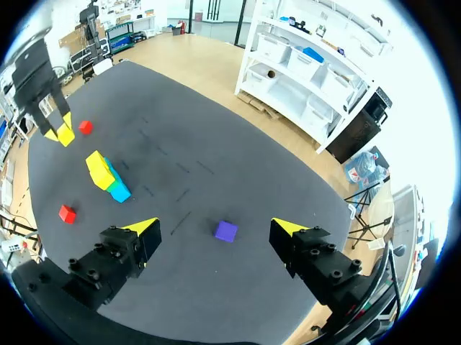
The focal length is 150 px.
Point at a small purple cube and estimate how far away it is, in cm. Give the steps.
Location: (226, 230)
Opposite edges: (217, 228), (235, 235)
Size in the image = √((235 − 217)² + (235 − 228)²) = 19 px
True size ≈ 3.1 cm
Distance from the camera = focal length × true size / size in the image = 150 × 3.1 / 19 = 24.5 cm
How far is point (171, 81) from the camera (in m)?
0.45
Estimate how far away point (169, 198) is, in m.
0.28
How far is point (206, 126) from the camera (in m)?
0.37
